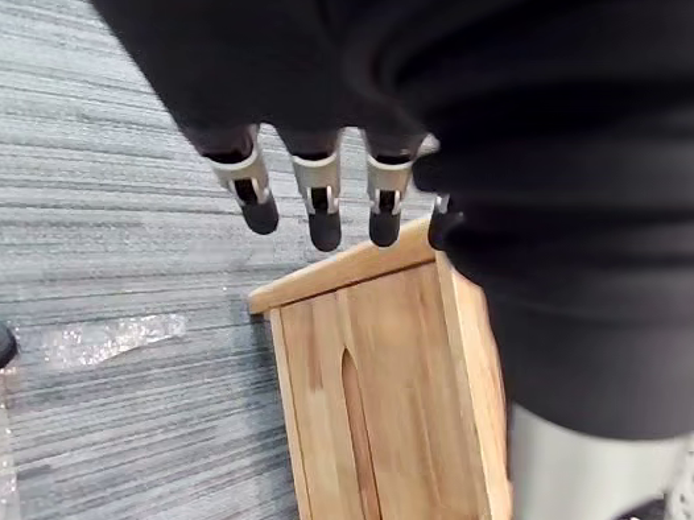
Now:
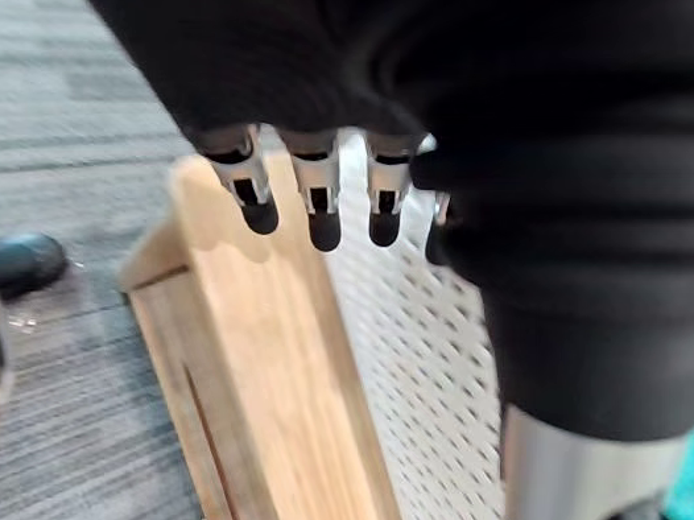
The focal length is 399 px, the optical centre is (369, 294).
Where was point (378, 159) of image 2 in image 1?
on the gripper
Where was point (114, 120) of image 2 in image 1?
hidden
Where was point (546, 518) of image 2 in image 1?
on the gripper
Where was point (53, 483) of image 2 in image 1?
[175, 470]
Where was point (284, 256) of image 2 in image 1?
hidden
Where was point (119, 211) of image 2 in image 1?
[255, 249]
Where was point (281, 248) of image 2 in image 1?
hidden
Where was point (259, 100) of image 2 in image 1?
on the gripper
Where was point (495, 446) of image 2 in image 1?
hidden
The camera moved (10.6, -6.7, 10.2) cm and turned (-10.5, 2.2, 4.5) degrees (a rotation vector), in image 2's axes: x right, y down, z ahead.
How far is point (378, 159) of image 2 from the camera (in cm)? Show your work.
In image 1: it moves with the camera, so can't triangulate
Depth ≈ 12.7 cm
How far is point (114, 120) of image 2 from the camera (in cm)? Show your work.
In image 1: hidden, so can't triangulate
Depth ≈ 52.6 cm
